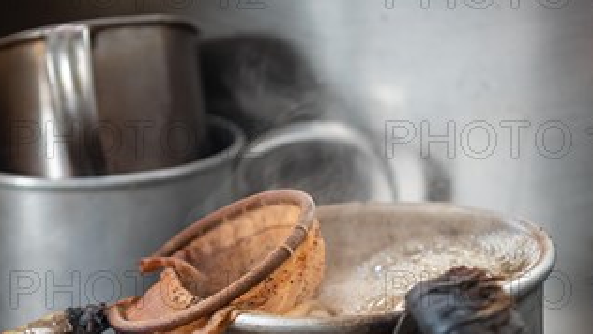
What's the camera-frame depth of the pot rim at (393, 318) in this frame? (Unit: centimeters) 81
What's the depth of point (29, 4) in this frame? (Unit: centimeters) 113
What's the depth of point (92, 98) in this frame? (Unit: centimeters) 102
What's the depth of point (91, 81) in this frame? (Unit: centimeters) 102
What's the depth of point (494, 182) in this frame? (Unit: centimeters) 104
